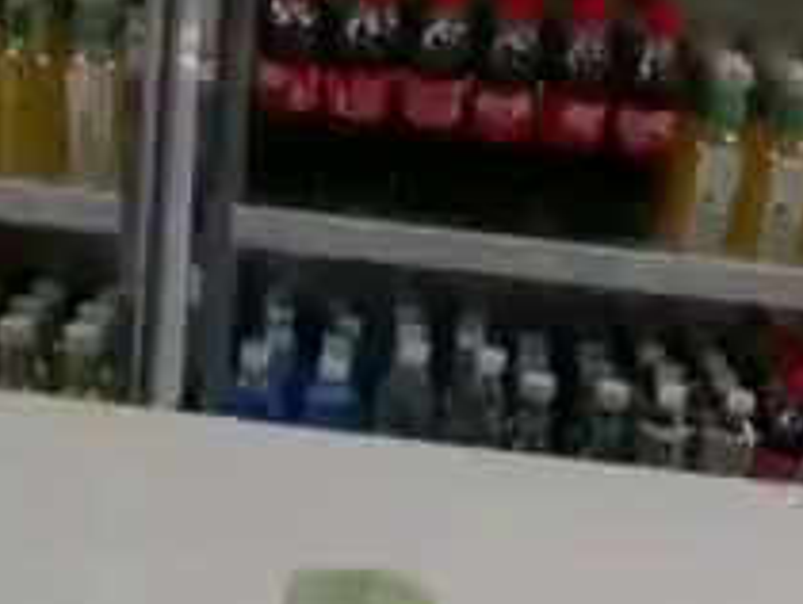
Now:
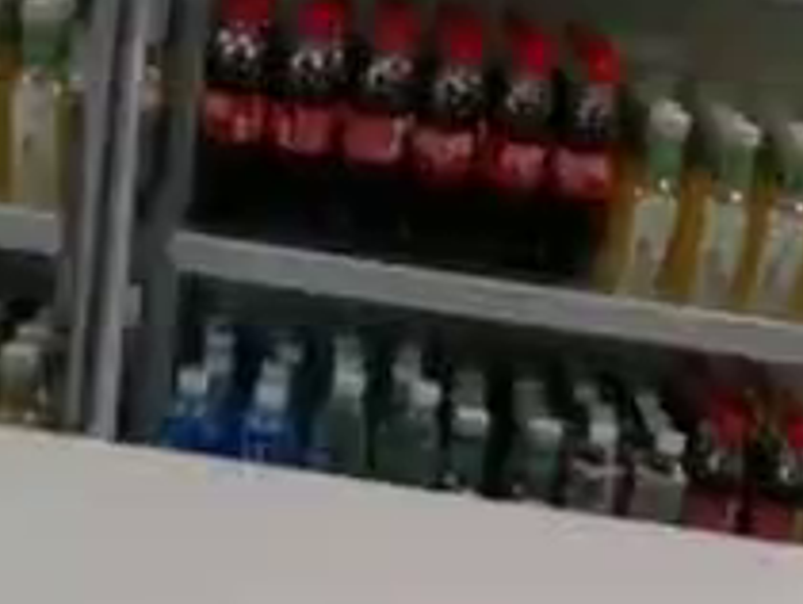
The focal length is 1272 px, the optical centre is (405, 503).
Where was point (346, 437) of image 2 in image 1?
[410, 407]
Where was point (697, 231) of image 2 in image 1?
[763, 184]
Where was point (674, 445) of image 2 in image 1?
[744, 403]
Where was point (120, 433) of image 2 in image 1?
[179, 408]
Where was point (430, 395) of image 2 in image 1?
[494, 362]
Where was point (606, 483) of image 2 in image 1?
[674, 445]
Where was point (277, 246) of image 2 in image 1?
[337, 216]
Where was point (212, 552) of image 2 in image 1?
[306, 521]
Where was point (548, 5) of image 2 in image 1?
out of view
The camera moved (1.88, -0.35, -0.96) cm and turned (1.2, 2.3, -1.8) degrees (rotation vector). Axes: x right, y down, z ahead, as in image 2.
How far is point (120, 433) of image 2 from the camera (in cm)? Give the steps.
Match in image 1: (179, 408)
Lens distortion: small
With the camera's turn undone = (179, 408) rotated by (-1.2, -2.3, 1.8) degrees = (129, 426)
Shift in x = 129 - 120 = 9 px, too small to triangulate
Estimated depth: about 133.0 cm
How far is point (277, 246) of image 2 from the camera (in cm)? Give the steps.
Match in image 1: (337, 216)
Lens distortion: small
With the camera's turn undone = (337, 216) rotated by (-1.2, -2.3, 1.8) degrees = (295, 240)
Shift in x = 295 - 277 = 18 px
Pixels from centre = 295 - 405 = -110 px
Depth = (focal length * move right - pixels from centre * move ahead) / shift = (1272 * 1.88 - (-110) * (-0.96)) / 18 = (2391.36 - 105.6) / 18 = 2285.76 / 18 = 127.0 cm
